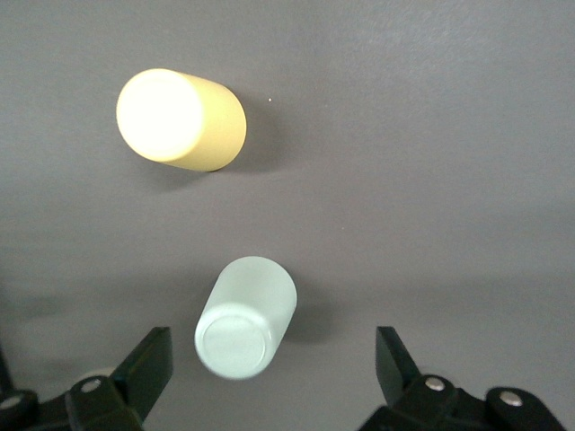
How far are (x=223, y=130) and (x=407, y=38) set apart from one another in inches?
6.49

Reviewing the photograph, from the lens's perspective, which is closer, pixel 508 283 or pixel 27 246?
pixel 508 283

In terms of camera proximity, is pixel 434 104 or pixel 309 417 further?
pixel 309 417

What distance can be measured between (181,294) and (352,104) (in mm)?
228

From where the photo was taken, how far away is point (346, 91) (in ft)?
0.932

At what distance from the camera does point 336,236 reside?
1.000 feet

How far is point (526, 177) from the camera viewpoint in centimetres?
28.7

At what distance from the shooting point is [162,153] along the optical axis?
0.715 feet

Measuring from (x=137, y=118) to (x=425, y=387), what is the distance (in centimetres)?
20.7

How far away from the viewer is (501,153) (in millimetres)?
285

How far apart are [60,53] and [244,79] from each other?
0.160 meters

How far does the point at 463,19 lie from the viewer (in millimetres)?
270

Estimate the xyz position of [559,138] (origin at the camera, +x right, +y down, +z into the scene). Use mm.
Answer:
(219, -64, 280)

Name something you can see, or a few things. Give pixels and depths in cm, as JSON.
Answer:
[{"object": "yellow cup", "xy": [180, 118], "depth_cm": 21.2}, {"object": "mint green cup", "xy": [245, 315], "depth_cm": 21.8}]

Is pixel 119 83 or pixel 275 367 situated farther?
pixel 275 367

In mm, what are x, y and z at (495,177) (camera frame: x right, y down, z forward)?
(172, -33, 288)

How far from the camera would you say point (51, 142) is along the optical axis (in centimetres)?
30.6

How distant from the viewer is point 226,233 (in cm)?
31.1
